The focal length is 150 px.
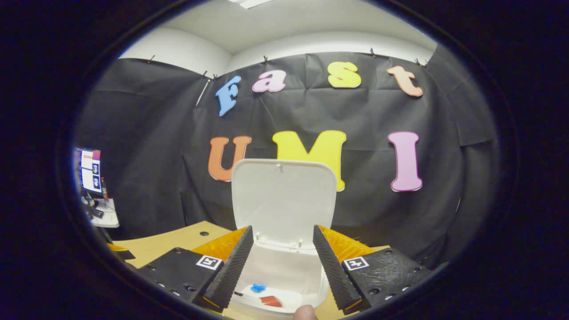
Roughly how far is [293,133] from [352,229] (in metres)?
0.57

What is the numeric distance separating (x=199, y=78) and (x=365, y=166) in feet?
5.07

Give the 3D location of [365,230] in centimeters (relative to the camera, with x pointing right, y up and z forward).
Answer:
(35.7, -33.7, 49.9)

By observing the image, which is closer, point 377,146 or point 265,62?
point 377,146

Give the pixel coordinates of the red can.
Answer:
[271,301]

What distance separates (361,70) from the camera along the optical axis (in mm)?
562

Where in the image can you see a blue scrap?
(258, 287)

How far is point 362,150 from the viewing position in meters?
0.54

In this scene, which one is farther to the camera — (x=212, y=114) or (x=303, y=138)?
(x=212, y=114)

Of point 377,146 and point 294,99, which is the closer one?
point 377,146

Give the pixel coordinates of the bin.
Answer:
(285,284)

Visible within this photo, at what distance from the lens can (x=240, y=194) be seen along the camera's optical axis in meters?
0.25

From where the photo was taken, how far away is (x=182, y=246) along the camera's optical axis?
1.393 feet

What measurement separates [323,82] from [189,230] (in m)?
1.25

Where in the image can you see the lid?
(283,200)

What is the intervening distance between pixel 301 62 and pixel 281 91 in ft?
1.03

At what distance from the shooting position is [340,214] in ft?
1.78

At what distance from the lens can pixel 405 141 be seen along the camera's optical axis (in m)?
0.45

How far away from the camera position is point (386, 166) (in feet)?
1.61

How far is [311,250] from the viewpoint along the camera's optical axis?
227mm

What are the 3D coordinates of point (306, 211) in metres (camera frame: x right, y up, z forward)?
(0.035, -0.089, 0.224)
